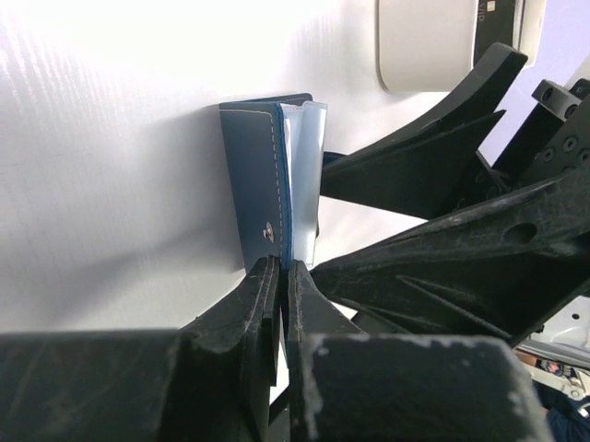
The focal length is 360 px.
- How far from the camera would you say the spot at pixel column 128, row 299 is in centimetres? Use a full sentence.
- From the viewpoint of this photo, the spot at pixel column 128, row 299 is 17.0 centimetres away.
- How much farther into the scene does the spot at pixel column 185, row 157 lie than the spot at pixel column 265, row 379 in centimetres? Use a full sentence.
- The spot at pixel column 185, row 157 sits deeper in the scene than the spot at pixel column 265, row 379, by 10.3 centimetres.
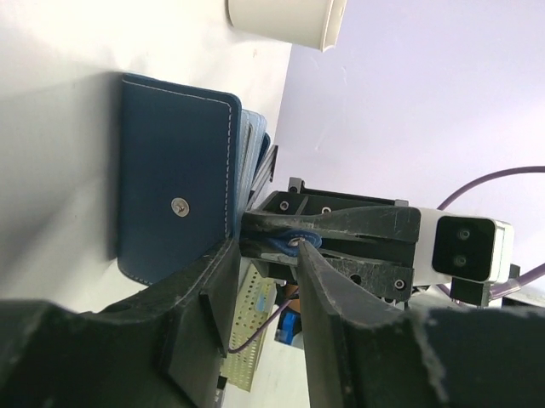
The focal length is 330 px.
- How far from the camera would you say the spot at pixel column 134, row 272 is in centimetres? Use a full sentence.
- From the viewpoint of this photo, the spot at pixel column 134, row 272 is 18.0 centimetres away.
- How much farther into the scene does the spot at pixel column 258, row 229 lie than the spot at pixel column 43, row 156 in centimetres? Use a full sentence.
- The spot at pixel column 258, row 229 sits deeper in the scene than the spot at pixel column 43, row 156, by 5.1 centimetres.
